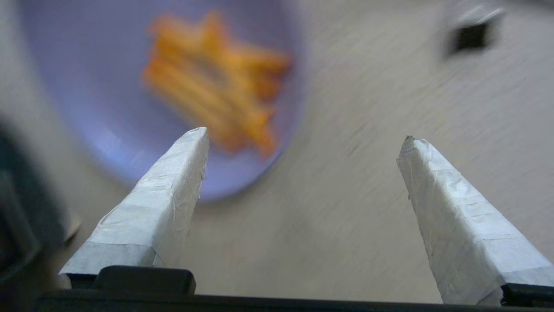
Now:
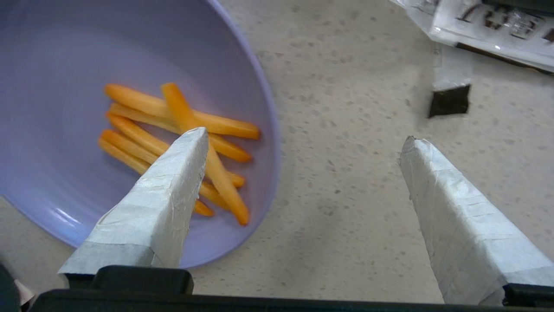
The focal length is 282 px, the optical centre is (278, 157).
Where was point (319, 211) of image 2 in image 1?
[340, 150]
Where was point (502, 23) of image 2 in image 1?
out of view
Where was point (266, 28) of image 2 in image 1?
out of view
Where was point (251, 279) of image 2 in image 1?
[269, 218]
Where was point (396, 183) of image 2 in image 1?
[417, 124]
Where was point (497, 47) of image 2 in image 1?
out of view
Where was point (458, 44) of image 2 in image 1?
out of view
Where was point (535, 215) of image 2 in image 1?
out of view
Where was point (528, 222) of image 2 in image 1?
out of view
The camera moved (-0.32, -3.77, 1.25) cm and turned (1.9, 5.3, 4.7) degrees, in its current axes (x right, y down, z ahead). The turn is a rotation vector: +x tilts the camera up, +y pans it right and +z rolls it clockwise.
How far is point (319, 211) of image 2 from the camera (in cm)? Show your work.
Same point in image 1: (340, 150)
Lens distortion: small
Without the rotation = (340, 150) rotated by (-1.9, -5.3, -4.7) degrees = (313, 155)
Disparity in y = 155 - 211 = -56 px
Pixels from centre = 155 - 157 = -2 px
Depth = (focal length * move down - pixels from centre * move ahead) / disparity = (282 * (-3.77) - (-2) * 1.25) / (-56) = (-1063.14 - (-2.5)) / (-56) = -1060.64 / (-56) = 18.9 cm
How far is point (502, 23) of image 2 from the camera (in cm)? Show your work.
Same point in image 1: out of view, so can't triangulate
Depth by eye ≈ 12.6 cm
